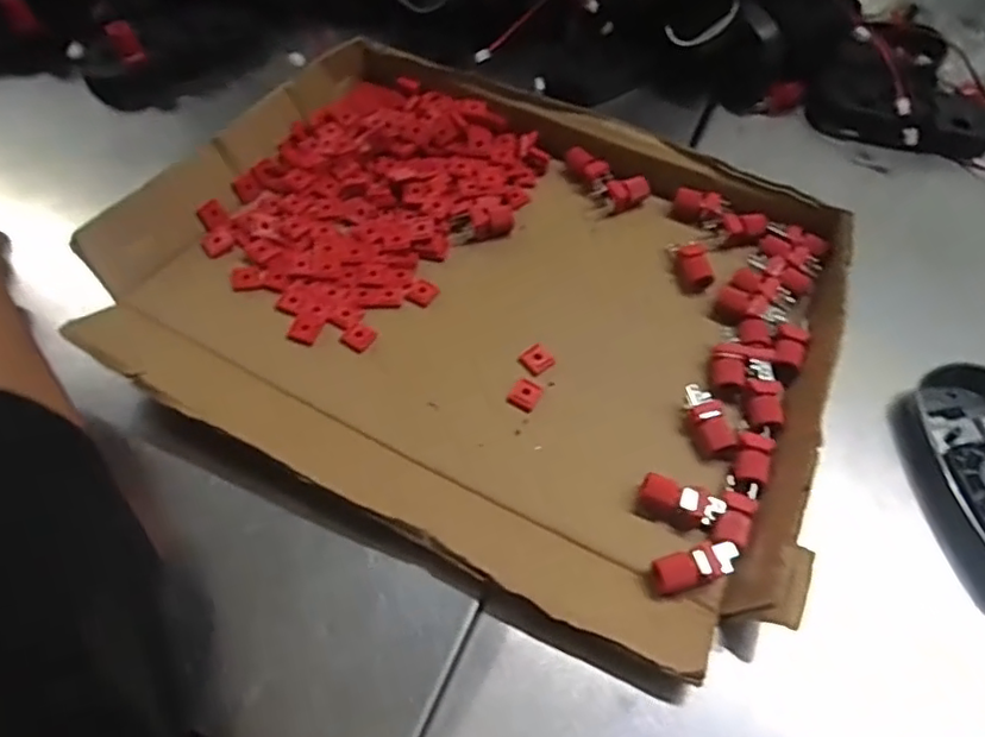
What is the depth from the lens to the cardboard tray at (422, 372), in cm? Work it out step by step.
Edge pixels: (69, 243), (810, 586)
Real size parallel to the image plane ≈ 41.0 cm
Size in the image = √((810 - 69)² + (586 - 243)²) = 817 px
Focal length ≈ 690 px
Distance = focal length · real size / size in the image = 690 · 41.0 / 817 = 34.6 cm
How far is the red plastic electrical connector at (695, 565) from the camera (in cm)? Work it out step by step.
Edge pixels: (652, 581), (740, 552)
Real size parallel to the image plane ≈ 3.7 cm
Size in the image = √((740 - 652)² + (581 - 552)²) = 93 px
Distance = focal length · real size / size in the image = 690 · 3.7 / 93 = 27.5 cm
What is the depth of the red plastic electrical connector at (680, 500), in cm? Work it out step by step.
Edge pixels: (637, 489), (718, 519)
Real size parallel to the image plane ≈ 3.6 cm
Size in the image = √((718 - 637)² + (519 - 489)²) = 86 px
Distance = focal length · real size / size in the image = 690 · 3.6 / 86 = 28.9 cm
